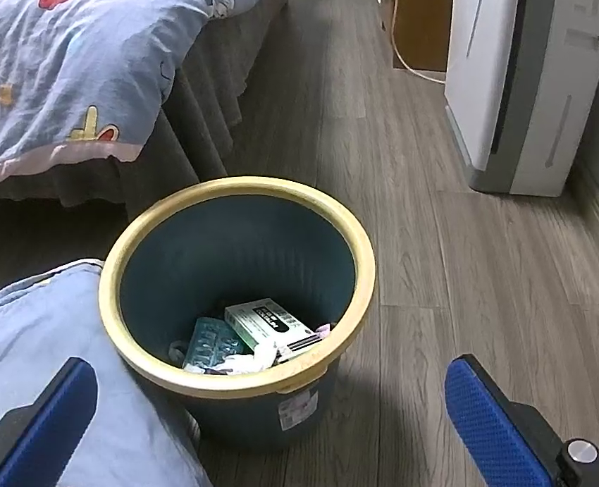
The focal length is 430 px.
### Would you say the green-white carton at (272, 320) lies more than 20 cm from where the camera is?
Yes

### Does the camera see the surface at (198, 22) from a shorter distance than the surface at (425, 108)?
Yes

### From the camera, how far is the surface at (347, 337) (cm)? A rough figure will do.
34

